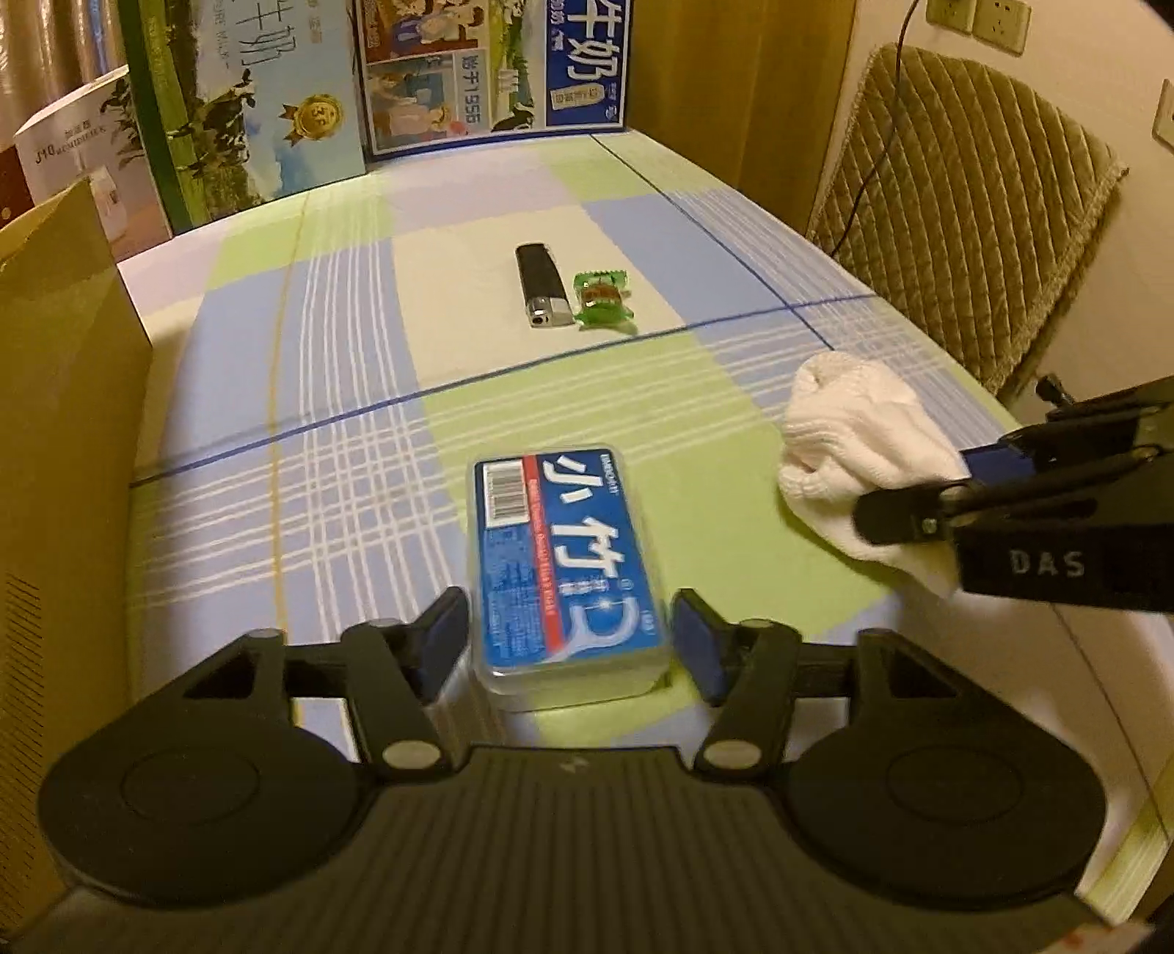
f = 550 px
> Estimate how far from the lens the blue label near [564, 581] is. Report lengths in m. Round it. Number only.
0.14
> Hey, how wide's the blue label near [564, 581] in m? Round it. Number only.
0.04
